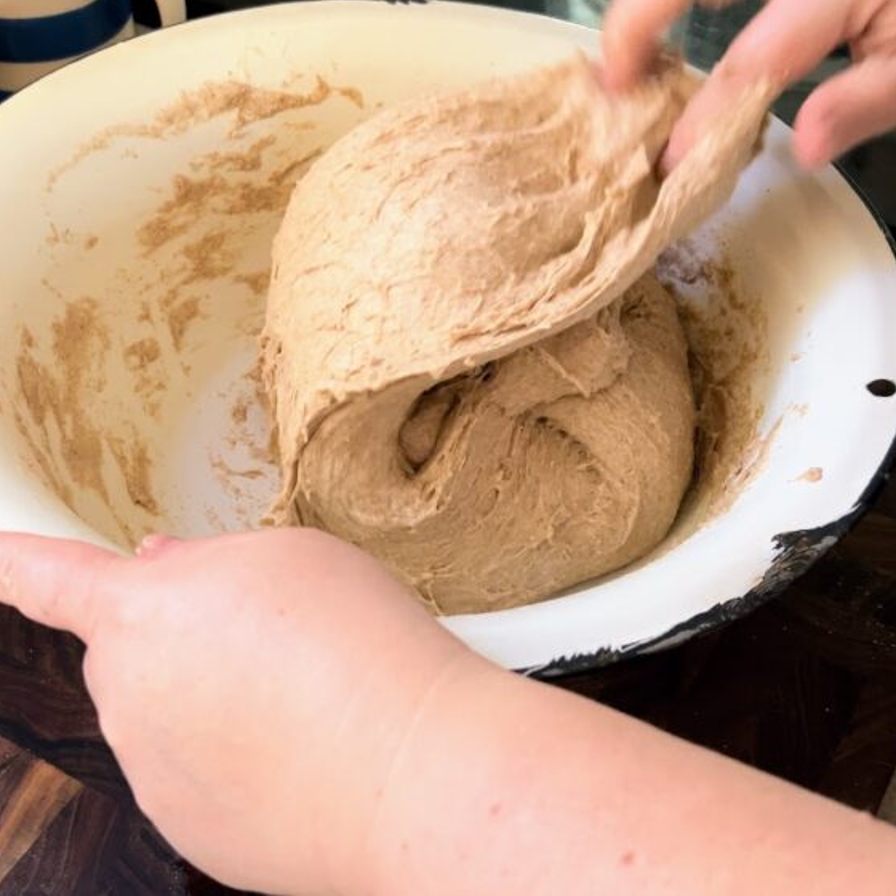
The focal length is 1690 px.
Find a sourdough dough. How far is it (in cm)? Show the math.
Location: (493, 332)
Opposite edges: (415, 588), (578, 56)
Size in the image = √((578 - 415)² + (588 - 56)²) = 556 px
Real size ≈ 20.3 cm
Depth = focal length × real size / size in the image = 1690 × 20.3 / 556 = 61.7 cm
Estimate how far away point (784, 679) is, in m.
0.61
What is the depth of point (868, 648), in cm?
61.4
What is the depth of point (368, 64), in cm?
68.9
